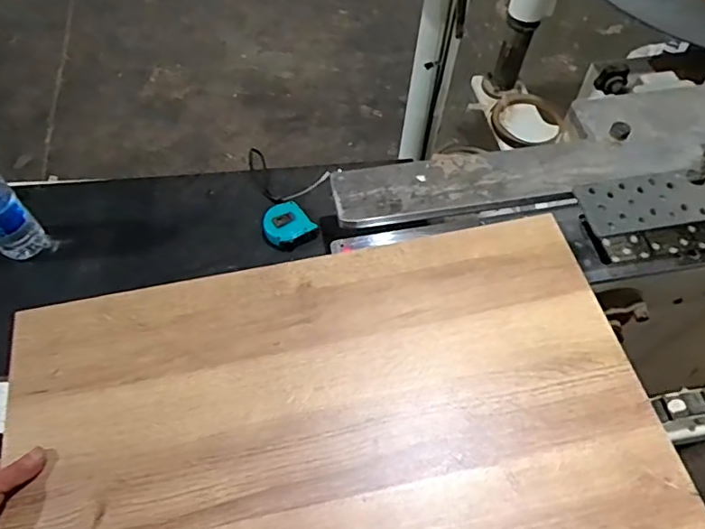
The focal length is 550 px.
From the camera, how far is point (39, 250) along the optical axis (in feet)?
2.646

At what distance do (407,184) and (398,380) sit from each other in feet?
0.933

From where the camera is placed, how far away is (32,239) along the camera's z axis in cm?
78.5

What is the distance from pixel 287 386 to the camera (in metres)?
0.622

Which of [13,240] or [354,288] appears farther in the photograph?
[13,240]

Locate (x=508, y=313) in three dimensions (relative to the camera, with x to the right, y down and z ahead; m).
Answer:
(0.192, 0.061, 0.681)

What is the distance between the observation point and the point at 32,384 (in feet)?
2.007

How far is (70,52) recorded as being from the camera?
1.977 m

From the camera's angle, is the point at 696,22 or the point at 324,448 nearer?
the point at 324,448

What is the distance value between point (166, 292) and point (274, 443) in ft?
0.793

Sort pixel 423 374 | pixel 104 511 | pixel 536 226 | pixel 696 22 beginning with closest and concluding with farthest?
pixel 104 511
pixel 423 374
pixel 536 226
pixel 696 22

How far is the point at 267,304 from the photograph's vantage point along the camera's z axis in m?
0.680

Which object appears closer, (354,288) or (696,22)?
(354,288)

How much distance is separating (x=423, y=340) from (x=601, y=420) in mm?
210

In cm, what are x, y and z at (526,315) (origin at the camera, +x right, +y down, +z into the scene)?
(21.3, 6.2, 67.9)

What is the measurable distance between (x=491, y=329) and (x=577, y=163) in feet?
0.994

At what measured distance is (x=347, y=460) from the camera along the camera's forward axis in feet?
1.908

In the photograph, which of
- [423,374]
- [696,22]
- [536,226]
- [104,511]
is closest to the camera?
[104,511]

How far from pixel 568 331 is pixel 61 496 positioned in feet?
1.941

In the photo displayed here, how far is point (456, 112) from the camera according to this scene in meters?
2.349

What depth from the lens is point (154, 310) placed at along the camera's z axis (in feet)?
2.191

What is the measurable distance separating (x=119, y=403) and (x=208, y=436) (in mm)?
109

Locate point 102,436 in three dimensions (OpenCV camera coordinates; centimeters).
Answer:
(-27.2, 18.7, 58.8)
